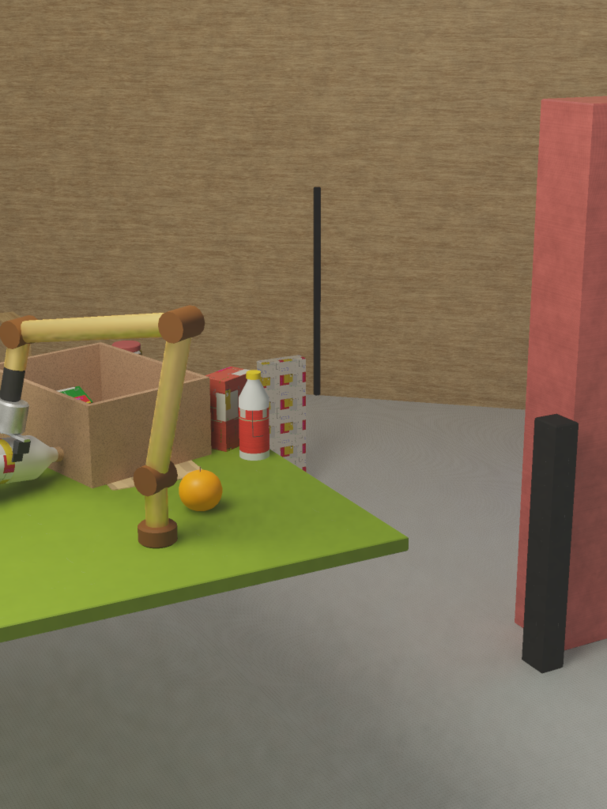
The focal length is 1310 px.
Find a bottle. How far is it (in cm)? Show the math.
Pixel: (254, 419)
Edges: (254, 370), (254, 460)
Size in pixels = 460 - 370 = 90 px
True size ≈ 19.1 cm
Distance from the camera = focal length * true size / size in pixels = 1310 * 19.1 / 90 = 278.0 cm
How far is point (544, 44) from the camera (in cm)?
546.0
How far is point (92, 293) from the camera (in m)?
6.290
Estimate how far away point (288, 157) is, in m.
5.863
